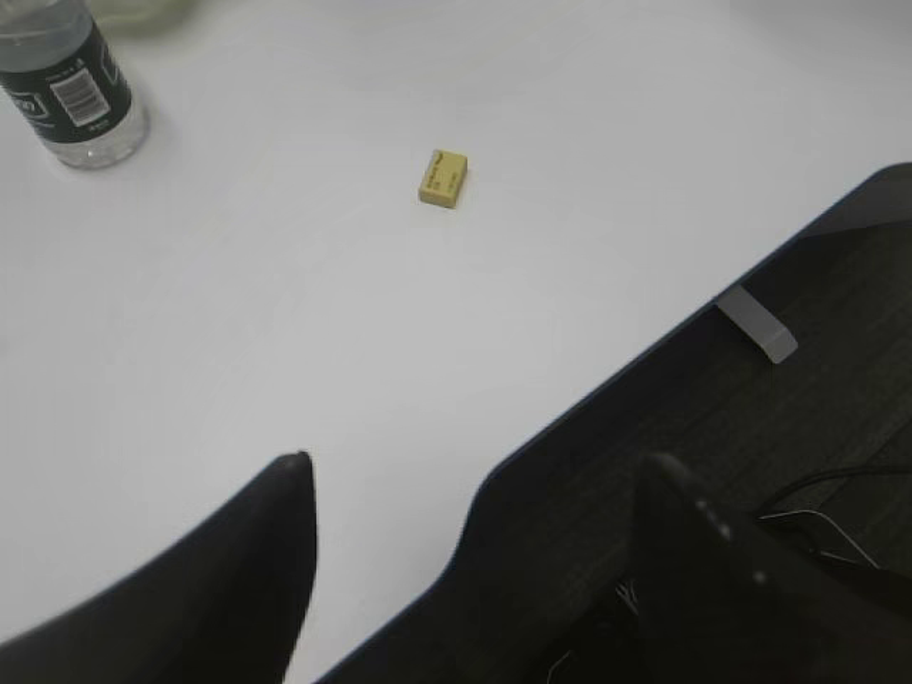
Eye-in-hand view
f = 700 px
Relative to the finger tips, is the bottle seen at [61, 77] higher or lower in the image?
higher
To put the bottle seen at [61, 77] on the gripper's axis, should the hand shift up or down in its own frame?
up
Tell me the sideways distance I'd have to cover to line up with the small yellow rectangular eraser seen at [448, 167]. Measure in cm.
left 0.9 cm
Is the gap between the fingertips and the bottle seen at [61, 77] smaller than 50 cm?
yep
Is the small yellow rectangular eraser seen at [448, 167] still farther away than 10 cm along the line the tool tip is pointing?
yep
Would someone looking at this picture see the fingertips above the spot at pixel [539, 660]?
yep
